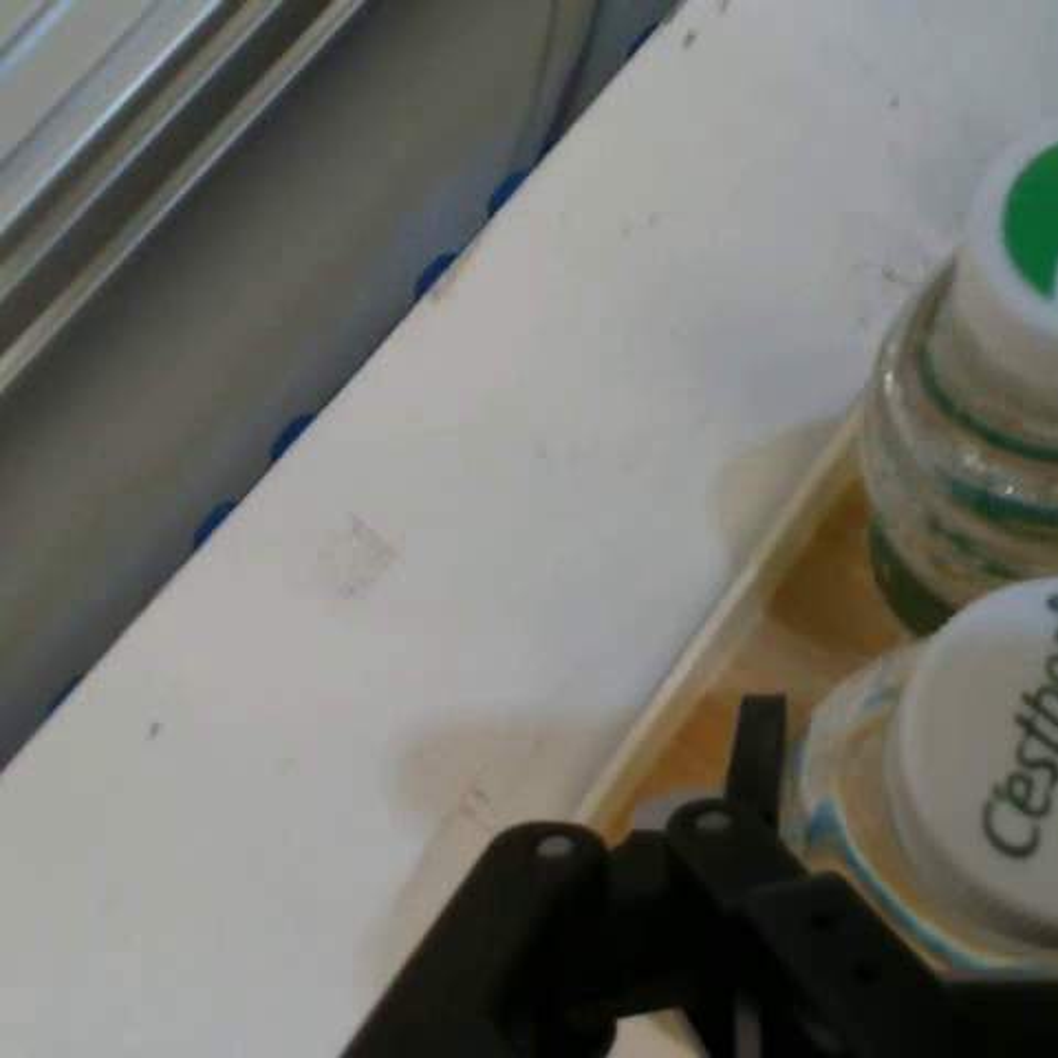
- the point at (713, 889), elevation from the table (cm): 22
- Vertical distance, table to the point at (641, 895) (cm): 21
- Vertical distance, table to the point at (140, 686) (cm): 0
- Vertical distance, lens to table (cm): 34
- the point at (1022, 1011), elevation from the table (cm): 23
